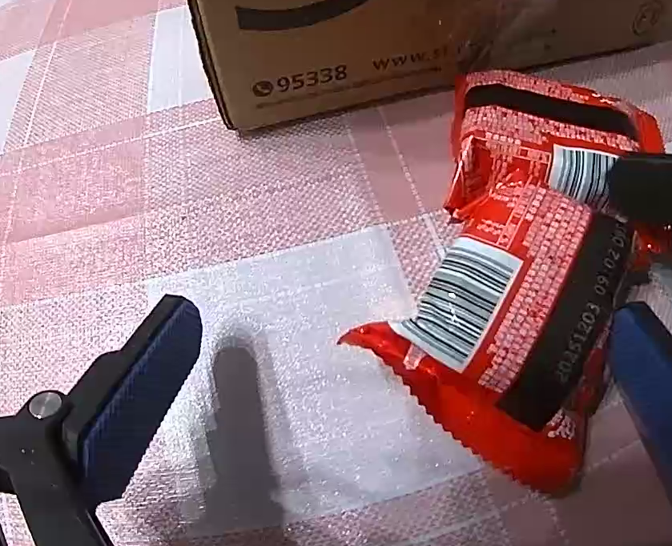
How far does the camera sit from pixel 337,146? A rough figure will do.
Its depth is about 215 millimeters.
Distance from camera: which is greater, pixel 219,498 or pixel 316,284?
It's pixel 316,284.
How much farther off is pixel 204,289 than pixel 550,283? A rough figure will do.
About 46 millimeters further away.
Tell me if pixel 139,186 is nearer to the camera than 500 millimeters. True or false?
True
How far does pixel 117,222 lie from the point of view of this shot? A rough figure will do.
That's 217 millimeters.
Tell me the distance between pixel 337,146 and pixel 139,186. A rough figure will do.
I'd say 99 millimeters.
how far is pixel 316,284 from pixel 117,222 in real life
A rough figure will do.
Close to 103 millimeters.
